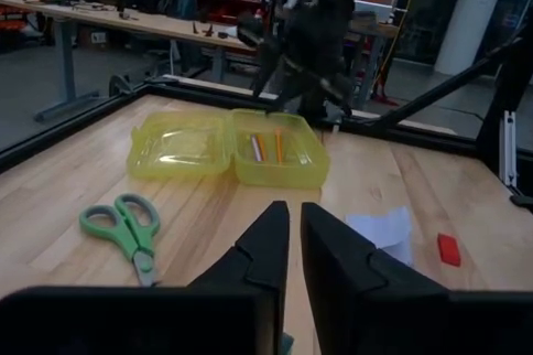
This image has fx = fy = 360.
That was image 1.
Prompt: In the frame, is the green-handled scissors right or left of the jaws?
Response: left

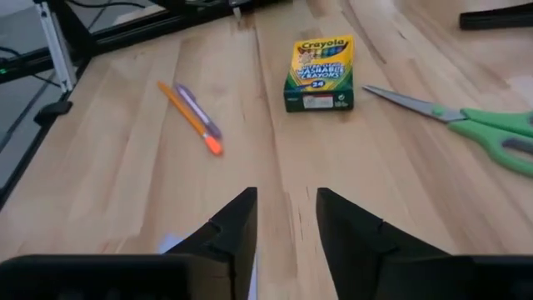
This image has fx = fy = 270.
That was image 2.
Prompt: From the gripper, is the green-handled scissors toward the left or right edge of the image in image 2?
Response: right

